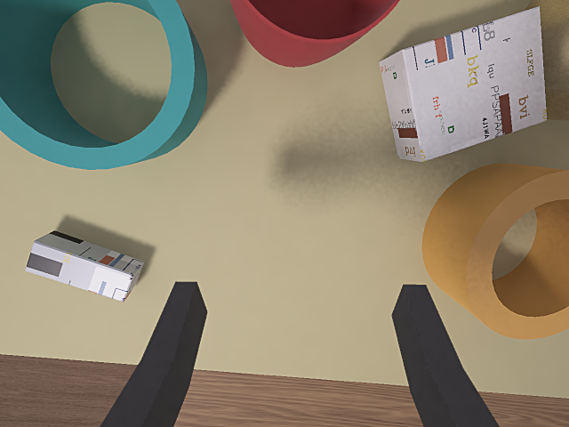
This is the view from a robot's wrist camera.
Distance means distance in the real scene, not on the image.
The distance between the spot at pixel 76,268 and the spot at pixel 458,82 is 241 mm.
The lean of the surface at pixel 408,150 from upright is 0 deg.
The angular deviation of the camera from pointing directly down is 16 deg.
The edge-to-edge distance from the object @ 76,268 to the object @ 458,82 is 184 mm.
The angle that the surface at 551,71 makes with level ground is 88 deg.
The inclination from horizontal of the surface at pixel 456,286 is 90 deg.
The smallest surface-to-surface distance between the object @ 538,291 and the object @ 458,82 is 25 mm.
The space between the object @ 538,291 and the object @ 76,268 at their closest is 196 mm.
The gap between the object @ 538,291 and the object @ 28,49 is 169 mm.
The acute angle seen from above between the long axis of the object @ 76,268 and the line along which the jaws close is 25 deg.
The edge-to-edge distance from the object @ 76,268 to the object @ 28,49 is 56 mm.
